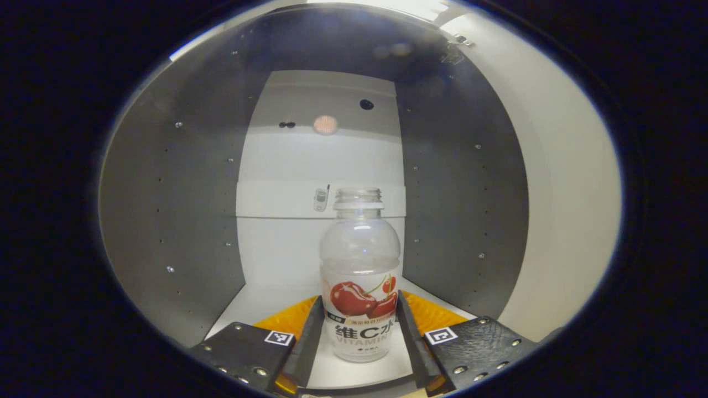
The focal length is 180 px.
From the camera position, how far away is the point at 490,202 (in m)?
0.183

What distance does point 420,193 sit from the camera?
1.138ft

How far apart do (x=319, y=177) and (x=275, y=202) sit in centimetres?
11.4

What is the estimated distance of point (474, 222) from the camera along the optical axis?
0.210 m

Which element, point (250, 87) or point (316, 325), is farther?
point (250, 87)

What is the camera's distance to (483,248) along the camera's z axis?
188 mm

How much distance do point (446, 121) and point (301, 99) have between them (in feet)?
1.144

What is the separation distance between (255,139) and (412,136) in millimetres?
360

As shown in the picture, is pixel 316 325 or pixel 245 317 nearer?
pixel 316 325

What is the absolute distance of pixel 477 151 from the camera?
19.8cm

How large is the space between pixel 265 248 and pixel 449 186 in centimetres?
38.7

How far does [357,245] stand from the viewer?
113mm

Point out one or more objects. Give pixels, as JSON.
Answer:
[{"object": "clear plastic bottle", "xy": [359, 277]}, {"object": "open cabinet", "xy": [182, 221]}]

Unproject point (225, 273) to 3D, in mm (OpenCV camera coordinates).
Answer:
(-227, 144, 229)

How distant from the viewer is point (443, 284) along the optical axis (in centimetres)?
25.9

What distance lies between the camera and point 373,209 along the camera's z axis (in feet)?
0.404

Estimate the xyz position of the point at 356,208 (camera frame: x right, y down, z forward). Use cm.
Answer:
(0.2, 0.5, 12.0)

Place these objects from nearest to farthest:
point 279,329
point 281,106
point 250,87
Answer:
point 279,329, point 250,87, point 281,106
